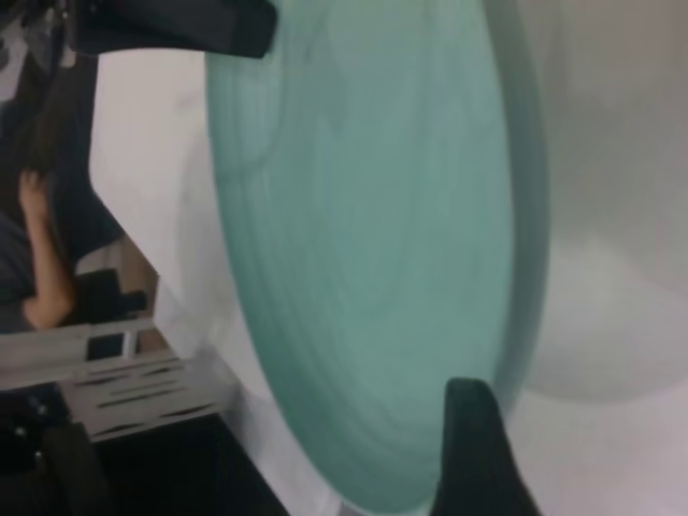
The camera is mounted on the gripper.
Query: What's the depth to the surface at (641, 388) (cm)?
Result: About 25.9 cm
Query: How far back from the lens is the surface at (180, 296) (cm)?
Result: About 59.0 cm
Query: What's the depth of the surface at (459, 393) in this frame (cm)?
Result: About 11.6 cm
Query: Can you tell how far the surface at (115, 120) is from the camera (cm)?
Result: About 67.7 cm
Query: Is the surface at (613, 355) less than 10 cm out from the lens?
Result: Nope
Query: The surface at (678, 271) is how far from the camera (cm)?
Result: About 24.5 cm
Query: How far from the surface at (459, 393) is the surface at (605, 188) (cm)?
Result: About 17.9 cm
